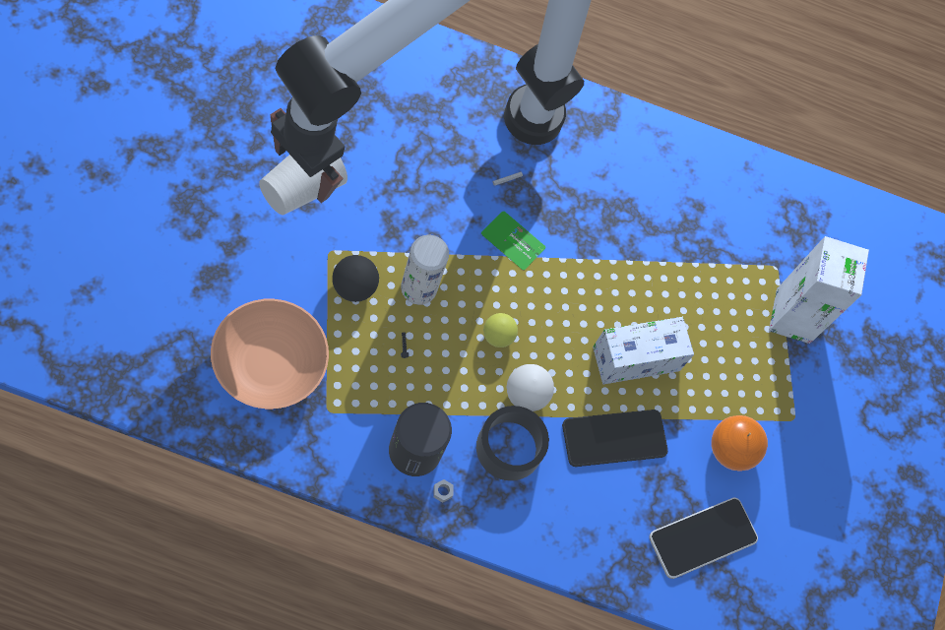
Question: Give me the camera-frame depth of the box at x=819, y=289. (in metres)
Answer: 1.96 m.

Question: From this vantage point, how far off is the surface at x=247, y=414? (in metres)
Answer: 1.95 m.

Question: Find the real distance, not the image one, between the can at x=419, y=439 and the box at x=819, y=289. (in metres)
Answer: 0.59 m.

